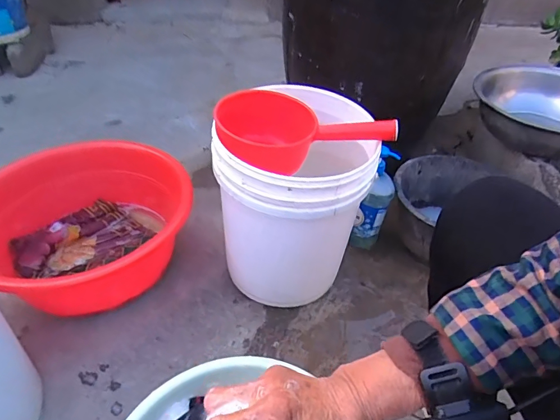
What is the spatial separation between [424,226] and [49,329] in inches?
30.64

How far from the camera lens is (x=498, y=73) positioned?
42.59 inches

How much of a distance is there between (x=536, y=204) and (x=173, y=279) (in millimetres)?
739

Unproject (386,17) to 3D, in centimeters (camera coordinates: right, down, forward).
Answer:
(22.1, -39.8, 85.8)

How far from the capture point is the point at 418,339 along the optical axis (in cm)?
33.8

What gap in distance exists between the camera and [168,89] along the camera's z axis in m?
1.546

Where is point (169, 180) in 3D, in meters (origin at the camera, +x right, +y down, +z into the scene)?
(-0.252, -0.068, 0.972)

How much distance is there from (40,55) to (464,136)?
1708mm

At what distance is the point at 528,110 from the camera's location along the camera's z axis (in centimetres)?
108.3

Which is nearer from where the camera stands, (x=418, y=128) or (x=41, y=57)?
(x=418, y=128)

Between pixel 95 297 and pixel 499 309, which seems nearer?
pixel 499 309

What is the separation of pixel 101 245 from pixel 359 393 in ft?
2.526

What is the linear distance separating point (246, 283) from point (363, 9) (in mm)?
618

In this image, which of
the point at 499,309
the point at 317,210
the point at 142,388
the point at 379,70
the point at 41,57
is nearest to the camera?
the point at 499,309

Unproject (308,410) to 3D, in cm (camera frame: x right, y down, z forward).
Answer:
(2.2, 15.2, 31.7)

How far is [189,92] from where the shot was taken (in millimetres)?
1551

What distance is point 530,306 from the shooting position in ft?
1.035

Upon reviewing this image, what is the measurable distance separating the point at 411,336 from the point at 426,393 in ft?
0.148

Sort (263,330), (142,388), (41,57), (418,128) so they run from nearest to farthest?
(142,388) → (263,330) → (418,128) → (41,57)

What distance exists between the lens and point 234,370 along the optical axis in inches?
26.32

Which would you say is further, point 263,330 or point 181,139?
point 181,139

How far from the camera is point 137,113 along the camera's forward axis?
1.467m

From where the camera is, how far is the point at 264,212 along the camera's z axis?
69.7 centimetres
